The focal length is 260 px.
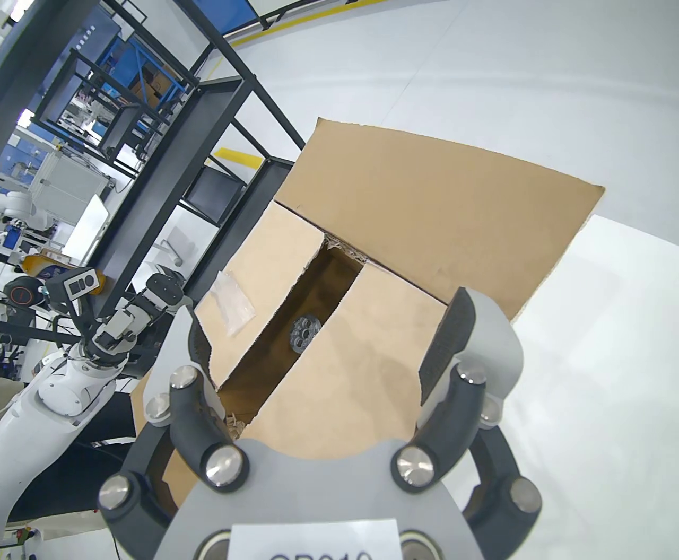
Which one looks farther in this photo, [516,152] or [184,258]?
[184,258]

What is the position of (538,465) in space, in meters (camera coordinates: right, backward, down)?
(0.217, -0.246, 0.182)

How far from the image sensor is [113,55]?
2317mm

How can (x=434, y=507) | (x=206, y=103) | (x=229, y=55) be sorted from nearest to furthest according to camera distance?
(x=434, y=507)
(x=229, y=55)
(x=206, y=103)

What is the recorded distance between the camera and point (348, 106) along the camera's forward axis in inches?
58.74

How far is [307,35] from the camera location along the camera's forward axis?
83.01 inches

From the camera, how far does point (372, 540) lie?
0.158ft

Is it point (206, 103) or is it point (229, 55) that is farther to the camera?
point (206, 103)

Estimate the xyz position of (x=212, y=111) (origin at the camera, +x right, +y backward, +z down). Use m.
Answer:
(-0.319, -0.675, -0.485)

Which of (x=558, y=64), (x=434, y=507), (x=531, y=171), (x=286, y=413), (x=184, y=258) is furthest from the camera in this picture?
(x=184, y=258)

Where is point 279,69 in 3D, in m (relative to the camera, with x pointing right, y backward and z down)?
(-0.431, -2.142, -1.949)

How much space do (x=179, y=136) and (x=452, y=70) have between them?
4.395 ft

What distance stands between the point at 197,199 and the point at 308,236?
191.9cm

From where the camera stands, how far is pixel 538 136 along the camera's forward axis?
0.876 metres

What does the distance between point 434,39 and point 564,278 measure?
1808mm

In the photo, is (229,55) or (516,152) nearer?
(229,55)

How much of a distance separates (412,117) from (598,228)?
48.40 inches

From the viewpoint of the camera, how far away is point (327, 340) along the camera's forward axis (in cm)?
23.8

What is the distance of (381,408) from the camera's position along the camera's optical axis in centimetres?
19.9

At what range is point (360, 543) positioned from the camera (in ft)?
0.157

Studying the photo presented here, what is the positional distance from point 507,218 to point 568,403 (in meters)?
0.217

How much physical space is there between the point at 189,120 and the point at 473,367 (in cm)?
102.0

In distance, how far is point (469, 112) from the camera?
106.3 centimetres
